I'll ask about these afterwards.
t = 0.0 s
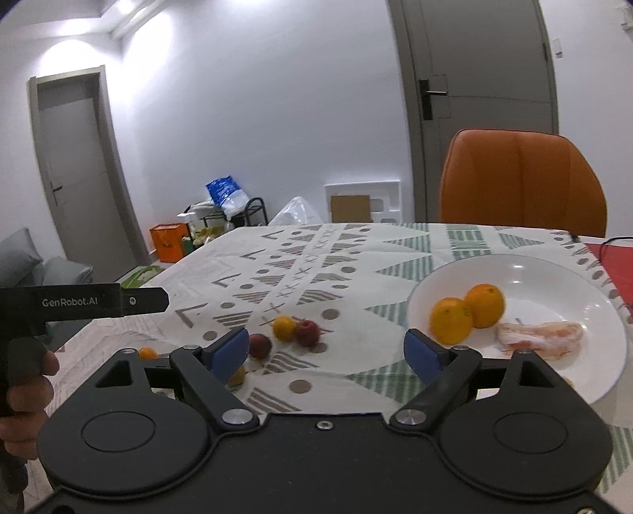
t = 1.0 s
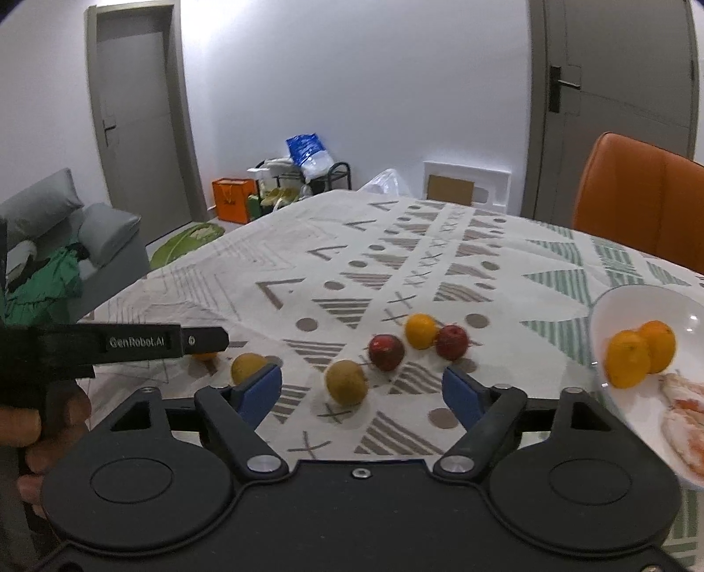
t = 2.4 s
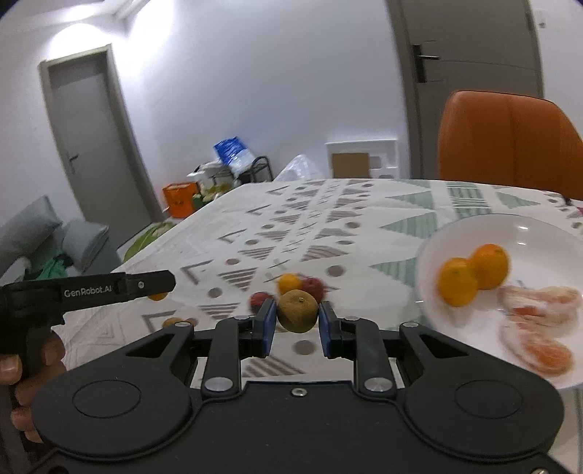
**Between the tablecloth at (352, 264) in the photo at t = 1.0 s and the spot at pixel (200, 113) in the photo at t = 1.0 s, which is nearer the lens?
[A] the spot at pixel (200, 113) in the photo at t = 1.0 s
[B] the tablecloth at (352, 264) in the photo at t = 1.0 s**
[B]

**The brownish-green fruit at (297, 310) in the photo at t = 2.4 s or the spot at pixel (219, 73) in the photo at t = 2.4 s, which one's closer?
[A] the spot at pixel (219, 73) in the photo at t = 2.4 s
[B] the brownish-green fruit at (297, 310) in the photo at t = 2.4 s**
[B]

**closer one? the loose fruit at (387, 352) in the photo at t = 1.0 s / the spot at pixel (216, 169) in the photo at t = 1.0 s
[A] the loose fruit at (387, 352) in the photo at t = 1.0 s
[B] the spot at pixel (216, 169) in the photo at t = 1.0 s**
[A]

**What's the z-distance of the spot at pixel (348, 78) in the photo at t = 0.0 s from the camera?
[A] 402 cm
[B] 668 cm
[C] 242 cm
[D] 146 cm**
[D]

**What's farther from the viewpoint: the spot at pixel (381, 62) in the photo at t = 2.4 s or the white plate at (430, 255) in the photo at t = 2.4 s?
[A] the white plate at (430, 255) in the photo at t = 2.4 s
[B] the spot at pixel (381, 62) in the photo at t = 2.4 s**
[B]

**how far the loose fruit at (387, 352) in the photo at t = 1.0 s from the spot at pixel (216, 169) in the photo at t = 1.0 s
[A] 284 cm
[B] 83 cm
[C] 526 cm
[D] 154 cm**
[A]

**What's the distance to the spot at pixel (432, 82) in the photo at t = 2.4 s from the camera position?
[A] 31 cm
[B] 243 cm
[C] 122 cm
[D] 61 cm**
[C]

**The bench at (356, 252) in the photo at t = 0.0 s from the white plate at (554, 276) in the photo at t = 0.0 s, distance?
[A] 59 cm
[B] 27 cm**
[B]

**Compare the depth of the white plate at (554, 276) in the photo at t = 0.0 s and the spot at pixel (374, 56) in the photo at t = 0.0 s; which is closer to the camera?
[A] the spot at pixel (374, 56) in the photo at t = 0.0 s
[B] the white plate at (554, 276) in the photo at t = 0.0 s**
[B]

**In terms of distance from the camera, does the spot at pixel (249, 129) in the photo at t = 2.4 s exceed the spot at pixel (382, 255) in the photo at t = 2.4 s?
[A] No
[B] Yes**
[B]

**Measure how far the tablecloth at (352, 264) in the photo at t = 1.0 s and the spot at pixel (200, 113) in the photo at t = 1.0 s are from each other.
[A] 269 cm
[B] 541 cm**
[A]

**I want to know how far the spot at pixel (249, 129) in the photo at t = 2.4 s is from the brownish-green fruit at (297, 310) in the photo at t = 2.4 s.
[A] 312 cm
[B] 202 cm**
[B]

